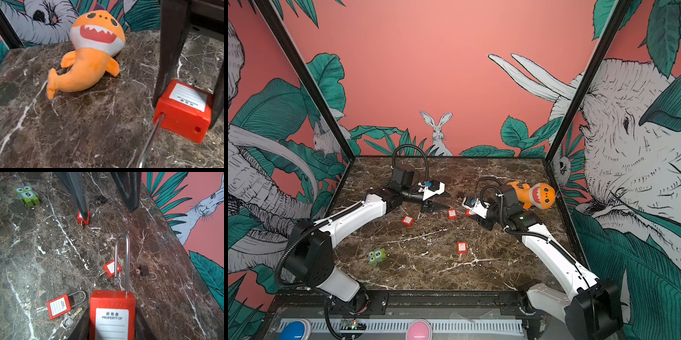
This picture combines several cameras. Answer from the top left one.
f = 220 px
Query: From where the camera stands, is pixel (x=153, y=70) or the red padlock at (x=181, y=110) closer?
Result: the red padlock at (x=181, y=110)
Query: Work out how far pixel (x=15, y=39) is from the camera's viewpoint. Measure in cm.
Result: approximately 77.7 centimetres
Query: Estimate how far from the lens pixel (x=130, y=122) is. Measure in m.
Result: approximately 0.412 metres
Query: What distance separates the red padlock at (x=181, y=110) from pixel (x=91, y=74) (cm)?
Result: approximately 35.4 centimetres
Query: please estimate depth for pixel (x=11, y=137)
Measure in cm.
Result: approximately 47.2 centimetres
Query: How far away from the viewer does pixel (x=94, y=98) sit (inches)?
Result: approximately 19.1 inches
